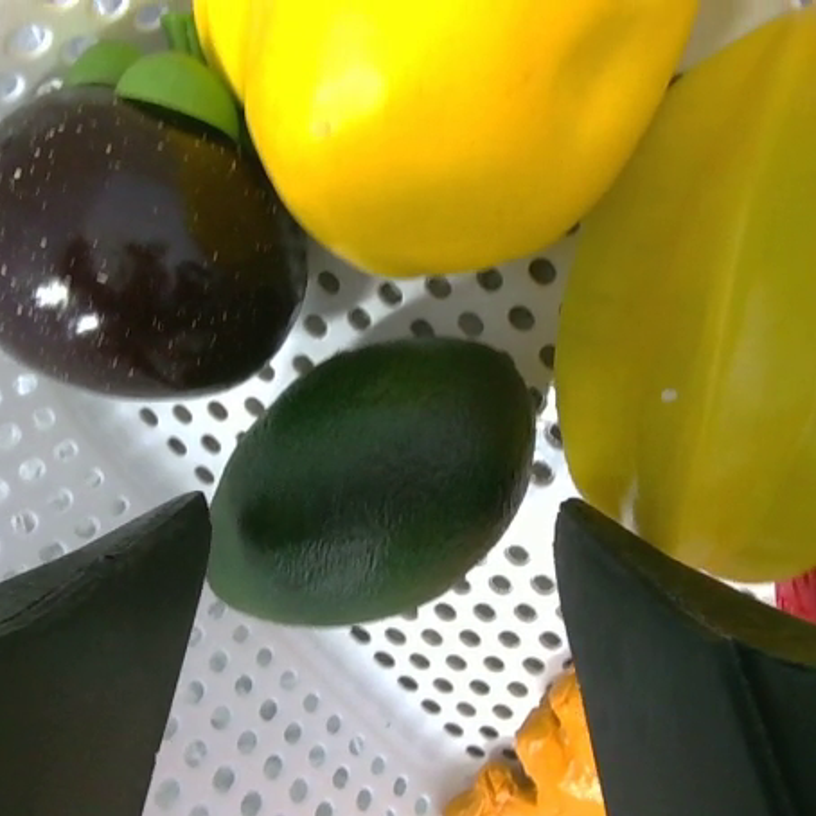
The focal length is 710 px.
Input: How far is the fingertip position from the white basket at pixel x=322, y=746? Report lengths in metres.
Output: approximately 0.115 metres
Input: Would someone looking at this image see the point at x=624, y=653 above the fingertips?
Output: no
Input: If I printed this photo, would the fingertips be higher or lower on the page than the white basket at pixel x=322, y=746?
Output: higher
